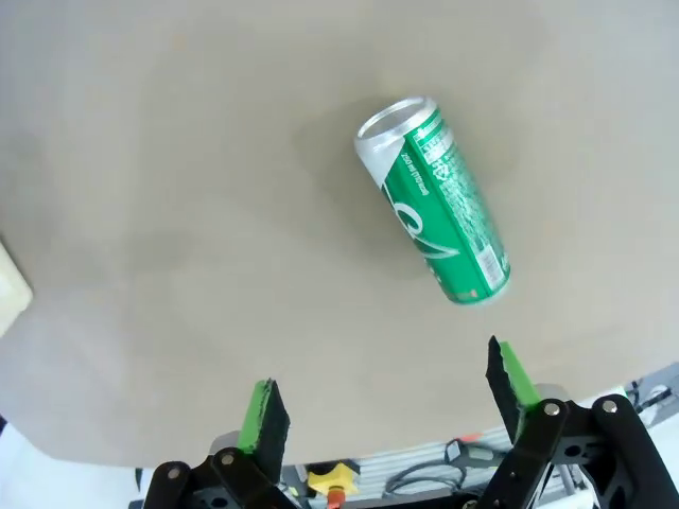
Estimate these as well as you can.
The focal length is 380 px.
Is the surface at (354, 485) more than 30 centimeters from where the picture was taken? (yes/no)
Yes
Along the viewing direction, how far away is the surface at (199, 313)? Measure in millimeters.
312 millimeters
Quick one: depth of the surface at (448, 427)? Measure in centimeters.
41.3 centimeters
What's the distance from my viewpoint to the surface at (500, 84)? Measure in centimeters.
19.9 centimeters
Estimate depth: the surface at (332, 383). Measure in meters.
0.362 meters
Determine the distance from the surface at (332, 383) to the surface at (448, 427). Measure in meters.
0.160 meters
